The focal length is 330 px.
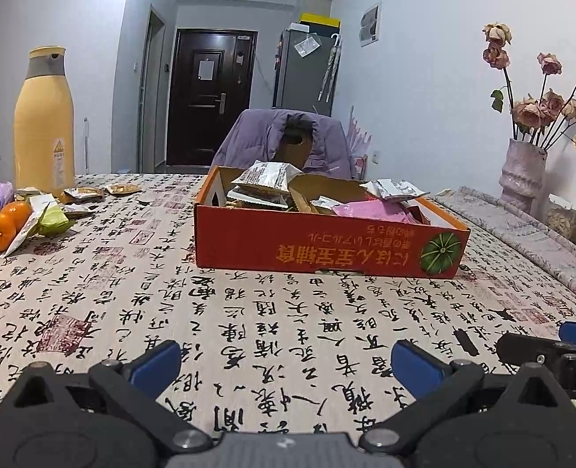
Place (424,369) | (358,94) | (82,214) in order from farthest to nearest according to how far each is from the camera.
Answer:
1. (358,94)
2. (82,214)
3. (424,369)

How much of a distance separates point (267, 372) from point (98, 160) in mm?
2896

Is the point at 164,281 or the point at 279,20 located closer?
the point at 164,281

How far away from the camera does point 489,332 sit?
0.284 meters

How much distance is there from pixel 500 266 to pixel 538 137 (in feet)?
1.689

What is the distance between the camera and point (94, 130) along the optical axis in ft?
7.833

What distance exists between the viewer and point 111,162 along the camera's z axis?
256.1 centimetres

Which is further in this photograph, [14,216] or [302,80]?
[302,80]

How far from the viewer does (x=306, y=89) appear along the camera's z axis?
303.4cm

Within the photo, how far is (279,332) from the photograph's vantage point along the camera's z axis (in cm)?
26.2

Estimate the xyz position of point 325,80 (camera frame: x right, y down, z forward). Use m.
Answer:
(0.372, -1.526, 3.013)

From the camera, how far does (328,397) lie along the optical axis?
0.651 feet

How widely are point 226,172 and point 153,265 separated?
0.794ft

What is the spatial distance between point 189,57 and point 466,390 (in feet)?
16.687

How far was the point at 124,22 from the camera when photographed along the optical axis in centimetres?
216.4

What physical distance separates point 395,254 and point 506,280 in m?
0.214

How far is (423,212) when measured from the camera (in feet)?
1.589

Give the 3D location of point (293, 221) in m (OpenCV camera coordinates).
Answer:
(0.005, -0.013, 0.336)

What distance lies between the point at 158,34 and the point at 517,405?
4523 millimetres

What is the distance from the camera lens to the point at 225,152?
133.2cm

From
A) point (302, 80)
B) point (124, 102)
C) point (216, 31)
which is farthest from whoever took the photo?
point (216, 31)

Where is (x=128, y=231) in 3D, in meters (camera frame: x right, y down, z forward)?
(-0.220, -0.007, 0.417)

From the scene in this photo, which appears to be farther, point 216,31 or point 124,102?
point 216,31
